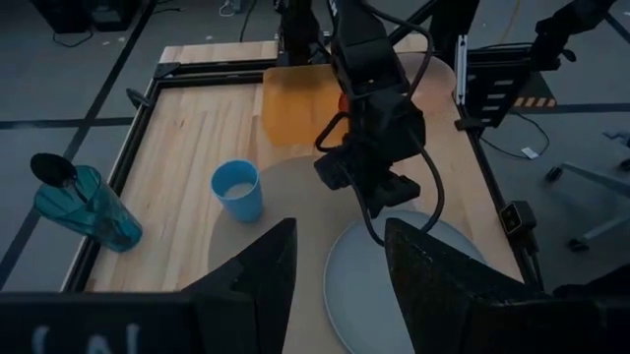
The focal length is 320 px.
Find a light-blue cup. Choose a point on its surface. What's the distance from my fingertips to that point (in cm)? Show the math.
Where the fingertips would meet: at (346, 235), depth ≈ 11.0 cm
Light-blue cup: at (237, 172), depth ≈ 56.1 cm
Forward = object depth - fingertip depth = 56.1 - 11.0 = 45.1 cm
Right of the fingertips ≈ -15.0 cm
Down from the fingertips ≈ -3.2 cm
Total distance = sqrt(forward^2 + right^2 + down^2) = sqrt(45.1^2 + (-15.0)^2 + (-3.2)^2) = 47.6 cm
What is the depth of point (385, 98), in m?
0.379
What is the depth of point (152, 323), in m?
0.035
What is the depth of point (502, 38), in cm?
228.5
